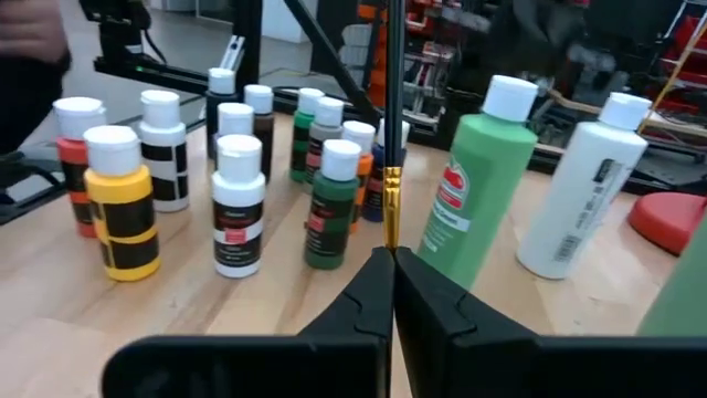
<question>How far away does point (136, 224) sit from the point where this was shot?
A. 0.437 m B. 0.220 m</question>
<answer>B</answer>
<question>the depth at point (600, 149)?
A. 0.061 m B. 0.127 m C. 0.029 m D. 0.267 m</question>
<answer>D</answer>
<question>Point (74, 133) or point (611, 284): which one is farther away from the camera?
A. point (611, 284) B. point (74, 133)</question>
<answer>A</answer>
<question>the depth at point (630, 263)?
A. 0.244 m B. 0.375 m</question>
<answer>B</answer>
<question>How much distance separates the camera from point (256, 94)?
A. 0.336 m B. 0.116 m C. 0.198 m</question>
<answer>A</answer>
<question>What's the depth of point (475, 291) in this frame?
A. 0.596 m B. 0.071 m C. 0.144 m D. 0.293 m</question>
<answer>D</answer>
<question>What's the 3D distance point (136, 224) to point (74, 133)?
A. 0.053 m B. 0.075 m C. 0.026 m D. 0.037 m</question>
<answer>B</answer>
